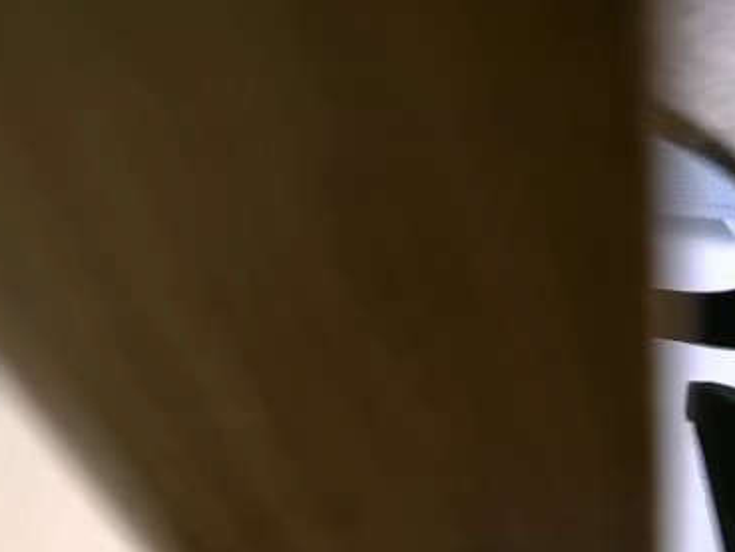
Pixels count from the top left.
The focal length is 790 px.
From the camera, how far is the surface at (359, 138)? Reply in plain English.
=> That's 0.054 metres.
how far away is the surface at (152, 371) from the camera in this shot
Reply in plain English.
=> 0.063 metres from the camera.
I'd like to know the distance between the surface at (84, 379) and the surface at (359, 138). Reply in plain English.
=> approx 0.029 metres
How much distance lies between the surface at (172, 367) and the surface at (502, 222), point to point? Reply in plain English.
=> Just about 0.028 metres.
